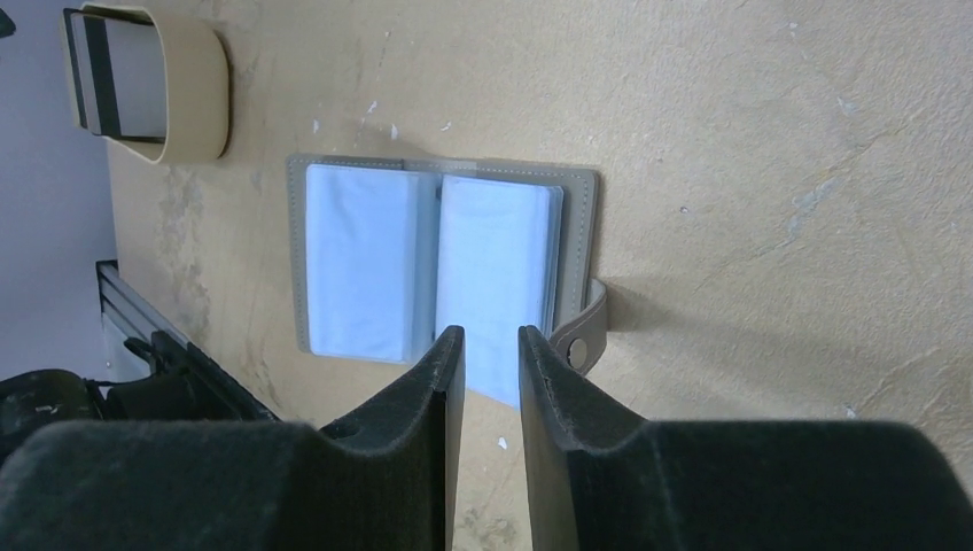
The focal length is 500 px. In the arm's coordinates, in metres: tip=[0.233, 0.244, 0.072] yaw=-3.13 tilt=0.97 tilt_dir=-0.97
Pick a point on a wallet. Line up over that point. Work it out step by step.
Wallet: pixel (441, 241)
Spot straight below the gripper: (585, 306)
Gap right in the image: about -0.069 m
Gap up in the image: about 0.023 m
Image right, in the arm's axes = (cos(yaw), sin(yaw)) = (cos(-3.13), sin(-3.13)) = (-1.000, -0.012)
Image up, in the arm's axes = (-sin(yaw), cos(yaw)) = (0.012, -1.000)
Move = gap right * image right + gap up * image up = -0.069 * (-1.000, -0.012) + 0.023 * (0.012, -1.000) = (0.069, -0.022) m
New position = tip + move = (0.233, 0.244) + (0.069, -0.022) = (0.302, 0.222) m
Length of the move = sqrt(0.069^2 + (-0.022)^2) = 0.072 m
Lined up already (within 0.02 m)? 0.072 >= 0.02, so no
